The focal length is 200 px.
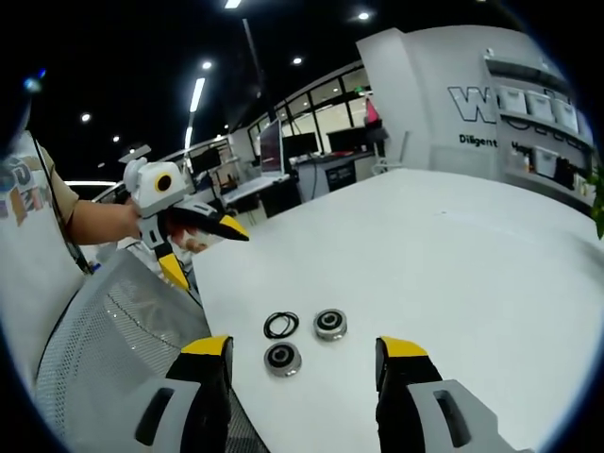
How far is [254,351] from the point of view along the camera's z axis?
8.95 inches

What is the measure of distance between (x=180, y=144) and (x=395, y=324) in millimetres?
4691

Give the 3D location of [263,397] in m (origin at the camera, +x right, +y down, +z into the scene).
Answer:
(-0.044, 0.174, 0.166)

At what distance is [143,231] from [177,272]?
8.0cm

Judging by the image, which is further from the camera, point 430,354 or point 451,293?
point 451,293

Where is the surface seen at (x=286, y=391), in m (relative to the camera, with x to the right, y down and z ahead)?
(-0.019, 0.165, 0.172)

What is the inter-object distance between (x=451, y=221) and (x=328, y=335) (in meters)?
0.414

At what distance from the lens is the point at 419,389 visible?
0.048 m

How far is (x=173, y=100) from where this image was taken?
1.995 m

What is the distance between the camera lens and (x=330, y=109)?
9.744ft

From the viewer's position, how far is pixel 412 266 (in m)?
0.306

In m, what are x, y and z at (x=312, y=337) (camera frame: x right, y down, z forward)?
(0.011, 0.125, 0.234)

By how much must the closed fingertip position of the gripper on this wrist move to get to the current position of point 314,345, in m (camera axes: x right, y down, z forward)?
(0.009, 0.069, 0.096)

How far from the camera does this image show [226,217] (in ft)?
0.863

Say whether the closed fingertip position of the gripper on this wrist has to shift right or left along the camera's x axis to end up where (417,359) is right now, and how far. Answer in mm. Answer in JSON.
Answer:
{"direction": "right", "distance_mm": 47}

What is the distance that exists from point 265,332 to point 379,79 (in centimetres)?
262.6

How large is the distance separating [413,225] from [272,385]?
0.437m

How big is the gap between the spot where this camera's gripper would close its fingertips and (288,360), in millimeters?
98

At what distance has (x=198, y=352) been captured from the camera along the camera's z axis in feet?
0.252

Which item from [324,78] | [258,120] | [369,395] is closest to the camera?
[369,395]

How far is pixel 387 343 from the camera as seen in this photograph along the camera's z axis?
8.7cm

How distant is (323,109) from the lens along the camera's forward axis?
306.1cm

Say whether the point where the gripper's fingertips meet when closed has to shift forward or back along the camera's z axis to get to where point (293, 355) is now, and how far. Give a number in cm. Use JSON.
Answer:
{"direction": "forward", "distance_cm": 7.0}

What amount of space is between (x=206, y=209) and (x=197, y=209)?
0.013m

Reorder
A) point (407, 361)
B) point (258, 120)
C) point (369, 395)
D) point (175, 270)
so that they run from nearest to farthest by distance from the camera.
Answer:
point (407, 361) < point (369, 395) < point (175, 270) < point (258, 120)

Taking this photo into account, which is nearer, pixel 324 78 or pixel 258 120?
pixel 324 78

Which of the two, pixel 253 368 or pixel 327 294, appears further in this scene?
pixel 327 294
